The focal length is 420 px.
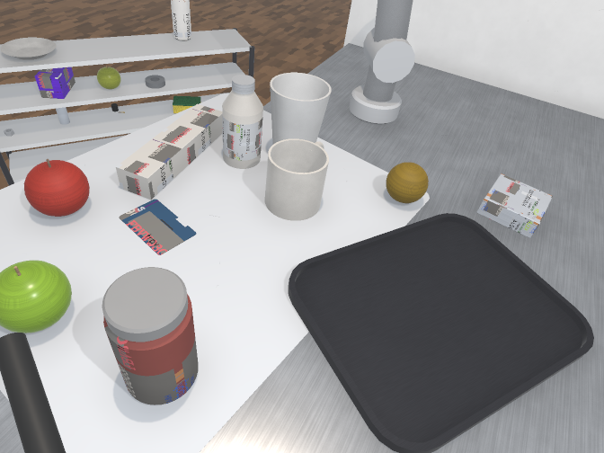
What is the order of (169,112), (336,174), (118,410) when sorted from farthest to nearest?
(169,112), (336,174), (118,410)

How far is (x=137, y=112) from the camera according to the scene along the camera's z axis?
1.62m

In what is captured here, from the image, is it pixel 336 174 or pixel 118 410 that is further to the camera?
pixel 336 174

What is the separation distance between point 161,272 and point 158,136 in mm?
326

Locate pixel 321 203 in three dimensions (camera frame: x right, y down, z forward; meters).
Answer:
(0.026, -0.032, 0.580)

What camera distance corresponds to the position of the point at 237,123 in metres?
0.56

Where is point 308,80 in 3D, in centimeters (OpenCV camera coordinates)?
(0.9, -20.9, 60.6)

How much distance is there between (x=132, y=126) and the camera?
155.3cm

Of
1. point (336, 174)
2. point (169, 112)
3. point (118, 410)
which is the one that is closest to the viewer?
point (118, 410)

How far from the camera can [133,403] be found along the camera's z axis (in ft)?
1.18

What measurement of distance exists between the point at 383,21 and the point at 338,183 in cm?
26.7

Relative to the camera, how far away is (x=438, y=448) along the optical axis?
1.187 ft

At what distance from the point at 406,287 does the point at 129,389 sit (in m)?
0.30

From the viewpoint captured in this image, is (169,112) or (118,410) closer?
(118,410)

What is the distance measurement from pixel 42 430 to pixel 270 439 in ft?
0.56

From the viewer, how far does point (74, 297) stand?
1.402 feet

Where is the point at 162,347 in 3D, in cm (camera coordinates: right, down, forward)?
(-10.0, 8.6, 29.9)

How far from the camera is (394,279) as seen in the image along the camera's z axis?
19.36 inches

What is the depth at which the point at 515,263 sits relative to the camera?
52.8 centimetres

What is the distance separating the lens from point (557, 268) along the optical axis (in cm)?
54.3

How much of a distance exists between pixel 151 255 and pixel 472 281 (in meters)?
0.37

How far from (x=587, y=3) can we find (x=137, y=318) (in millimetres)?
925
